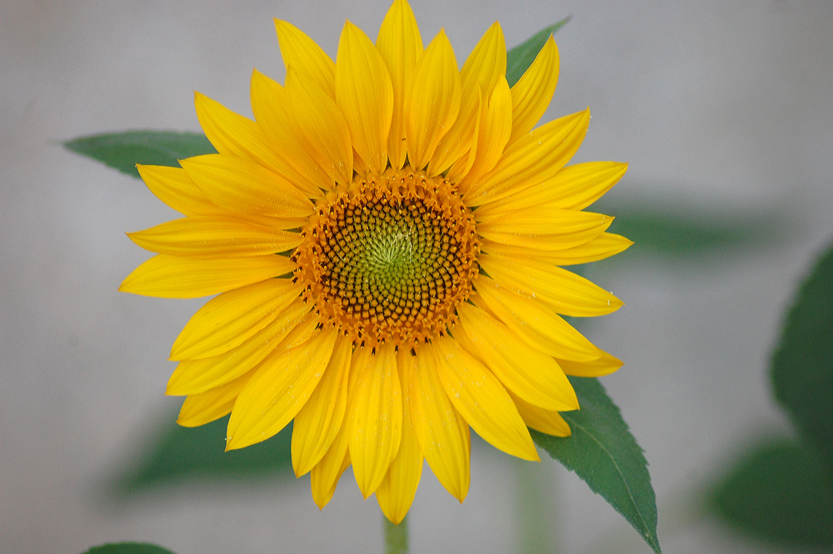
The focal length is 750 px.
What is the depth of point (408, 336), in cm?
21.8
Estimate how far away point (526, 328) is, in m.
0.204
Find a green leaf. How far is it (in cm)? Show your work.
Pixel: (204, 458)
Opposite edges: (117, 476), (289, 450)
Size in pixels = sqrt((289 - 117)^2 + (476 - 450)^2) = 174 px
Physical size: about 6.4 cm
Distance from the camera = focal length * physical size / size in pixels = 750 * 6.4 / 174 = 27.6 cm
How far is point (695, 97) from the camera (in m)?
0.349
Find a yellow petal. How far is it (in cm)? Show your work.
Pixel: (404, 460)
Opposite edges: (397, 523), (409, 353)
Size in pixels = sqrt((409 - 397)^2 + (523 - 353)^2) = 170 px
Physical size: about 4.6 cm
Distance from the camera = focal length * physical size / size in pixels = 750 * 4.6 / 170 = 20.3 cm
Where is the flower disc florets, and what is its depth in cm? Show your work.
Pixel: (390, 257)
Opposite edges: (315, 307), (463, 206)
Size in pixels = sqrt((463 - 315)^2 + (307 - 206)^2) = 179 px
Physical size: about 5.2 cm
Distance from the camera = focal length * physical size / size in pixels = 750 * 5.2 / 179 = 21.8 cm
